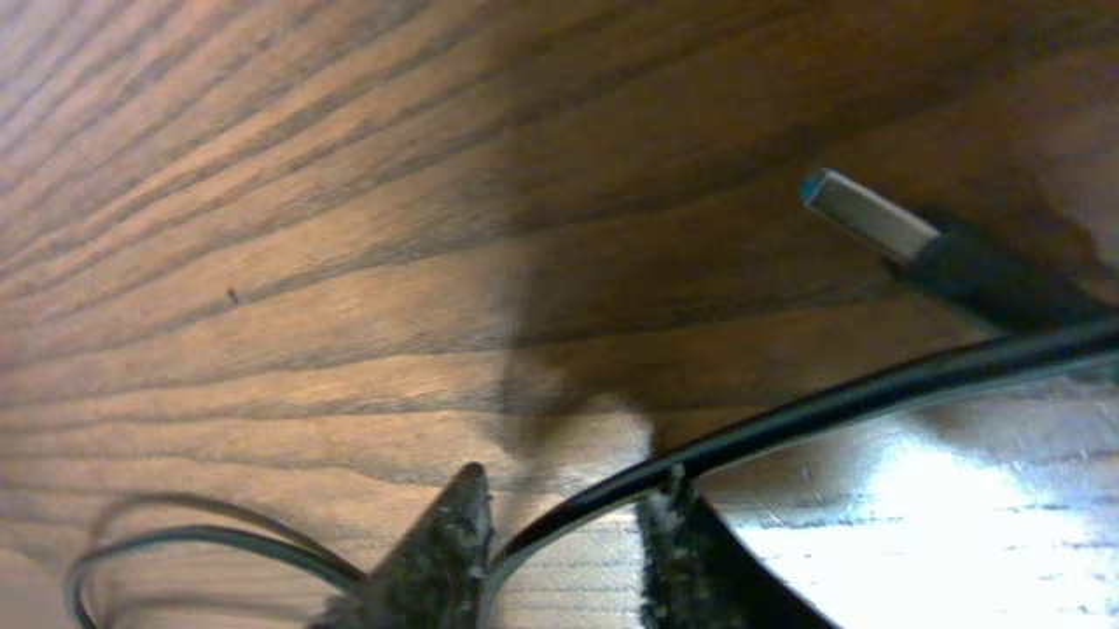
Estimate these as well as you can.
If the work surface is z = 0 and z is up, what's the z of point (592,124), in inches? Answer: It's 0.0 inches up.
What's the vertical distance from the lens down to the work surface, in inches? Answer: It's 3.1 inches up.
